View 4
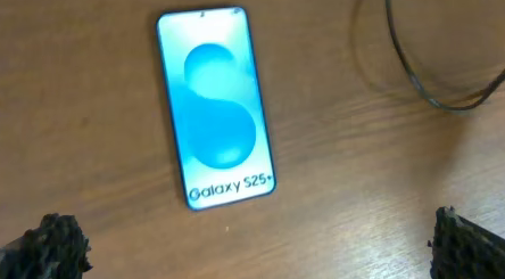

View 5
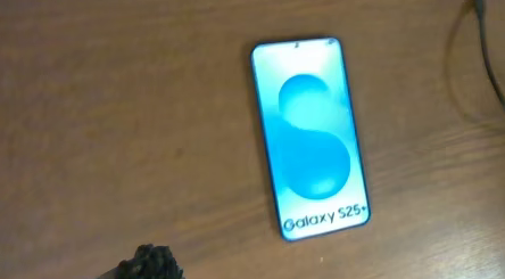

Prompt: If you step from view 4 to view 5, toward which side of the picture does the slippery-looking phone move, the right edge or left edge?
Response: Right edge

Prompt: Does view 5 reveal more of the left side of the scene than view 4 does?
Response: Yes

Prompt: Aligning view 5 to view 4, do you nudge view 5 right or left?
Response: Left

